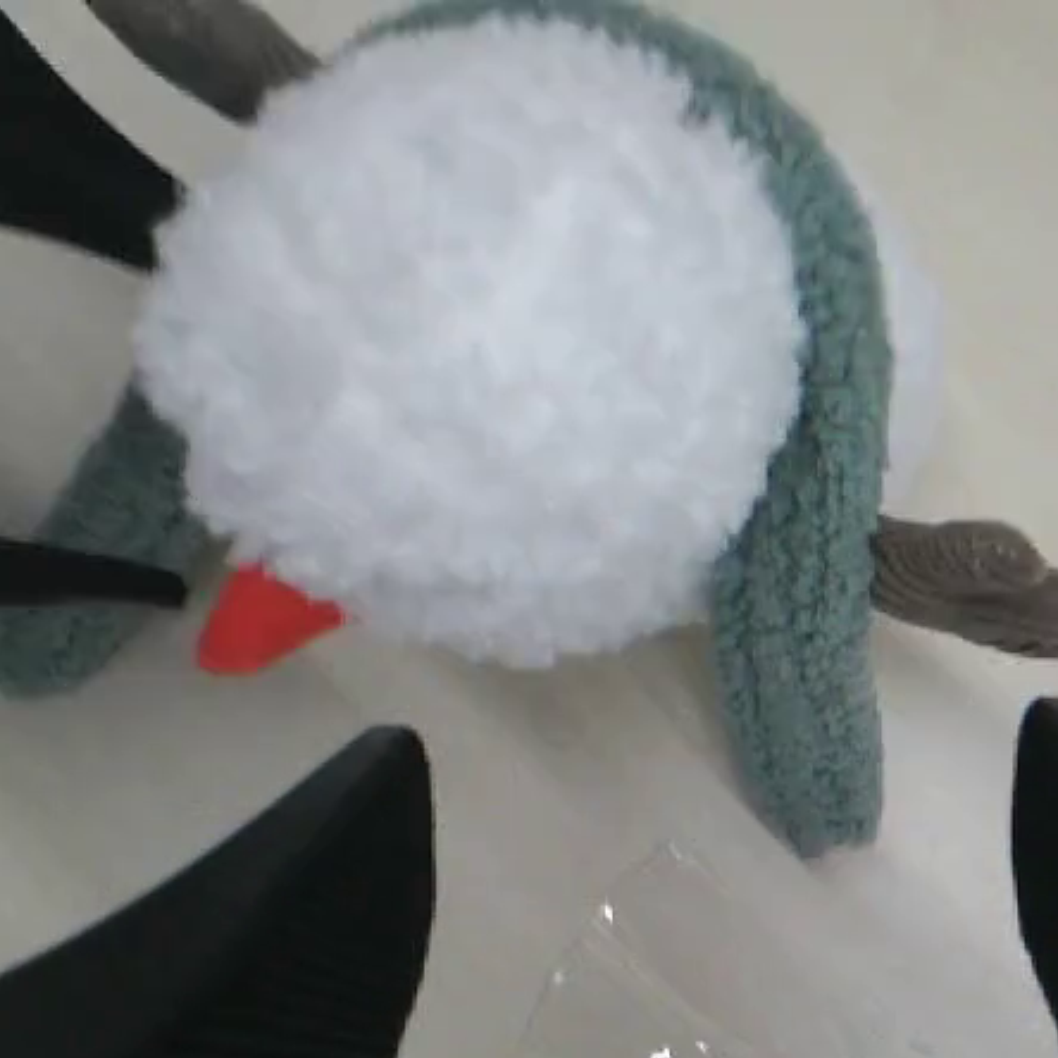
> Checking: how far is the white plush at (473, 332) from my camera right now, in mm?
The white plush at (473, 332) sits about 159 mm away.
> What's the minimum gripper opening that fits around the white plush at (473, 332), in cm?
About 9 cm, judging by the image.
